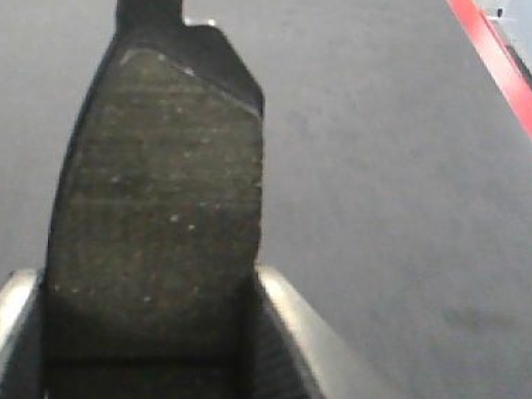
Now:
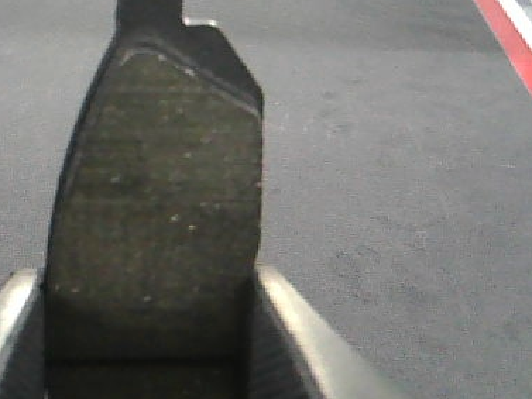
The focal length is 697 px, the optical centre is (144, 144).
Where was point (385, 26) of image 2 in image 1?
out of view
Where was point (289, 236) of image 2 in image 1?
hidden
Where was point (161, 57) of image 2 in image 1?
moved
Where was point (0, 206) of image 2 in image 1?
[29, 83]
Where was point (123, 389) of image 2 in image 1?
moved
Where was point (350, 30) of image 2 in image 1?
out of view
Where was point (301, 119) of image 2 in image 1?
[265, 26]
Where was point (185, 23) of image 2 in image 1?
on the gripper
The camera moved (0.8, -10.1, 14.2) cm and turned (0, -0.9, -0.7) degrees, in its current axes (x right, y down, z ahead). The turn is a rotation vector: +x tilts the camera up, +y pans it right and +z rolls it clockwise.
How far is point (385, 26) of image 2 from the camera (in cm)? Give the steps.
Same point in image 1: out of view, so can't triangulate
Estimated depth ≈ 74.2 cm
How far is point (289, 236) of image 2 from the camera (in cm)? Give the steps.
Same point in image 1: hidden, so can't triangulate
Estimated depth ≈ 47.5 cm
